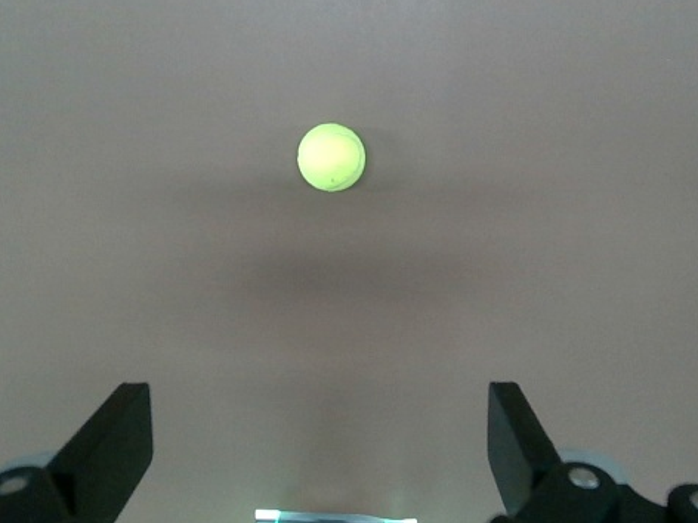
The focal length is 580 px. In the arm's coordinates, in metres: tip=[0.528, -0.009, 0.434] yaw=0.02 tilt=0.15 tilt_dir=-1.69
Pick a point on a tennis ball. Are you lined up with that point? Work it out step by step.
Tennis ball: pixel (331, 155)
Where the gripper would land: (355, 144)
Error right in the picture ≈ -0.023 m
Error up in the picture ≈ -0.009 m
Picture right, in the arm's axes = (cos(yaw), sin(yaw)) = (cos(0.02), sin(0.02)) = (1.000, 0.020)
Picture up, in the arm's axes = (-sin(yaw), cos(yaw)) = (-0.020, 1.000)
Move = error right × picture right + error up × picture up = -0.023 × (1.000, 0.020) + (-0.009) × (-0.020, 1.000) = (-0.023, -0.009) m
Goal = tip + move = (0.528, -0.009) + (-0.023, -0.009) = (0.505, -0.018) m
Distance to move = √((-0.023)² + (-0.009)²) = 0.025 m
Lined up (within 0.02 m)? 0.025 ≥ 0.02, so no
